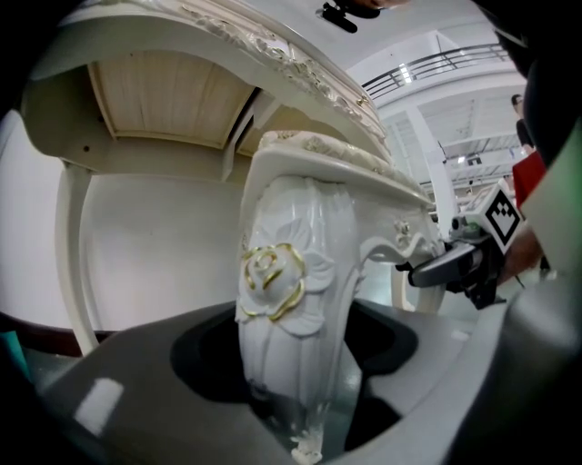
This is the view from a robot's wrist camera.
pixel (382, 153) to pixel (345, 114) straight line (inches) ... 5.3
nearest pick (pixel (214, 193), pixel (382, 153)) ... pixel (382, 153)
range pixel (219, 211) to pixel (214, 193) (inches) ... 2.0
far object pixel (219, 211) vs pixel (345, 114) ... pixel (219, 211)
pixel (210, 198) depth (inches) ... 13.4
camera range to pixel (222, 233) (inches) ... 14.2
